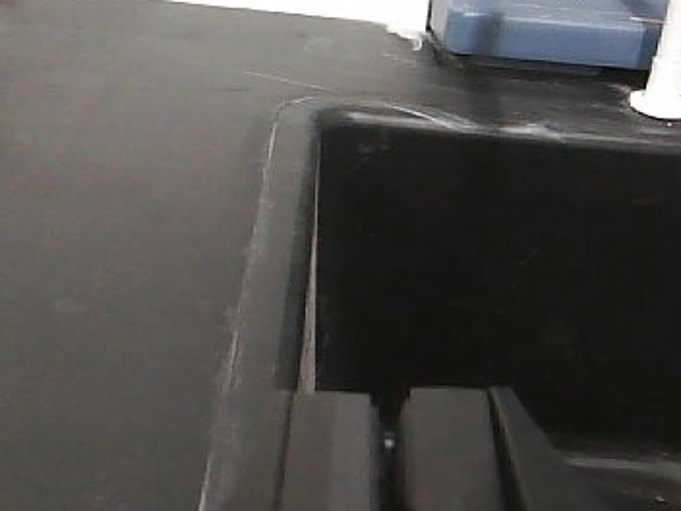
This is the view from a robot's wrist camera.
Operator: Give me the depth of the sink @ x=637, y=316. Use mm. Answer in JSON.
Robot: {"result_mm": 680}
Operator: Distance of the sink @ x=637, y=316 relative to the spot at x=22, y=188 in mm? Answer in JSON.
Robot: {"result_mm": 425}
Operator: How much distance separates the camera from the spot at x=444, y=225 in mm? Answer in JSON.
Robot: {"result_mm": 646}
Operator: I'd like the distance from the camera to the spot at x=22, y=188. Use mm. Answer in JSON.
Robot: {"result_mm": 496}
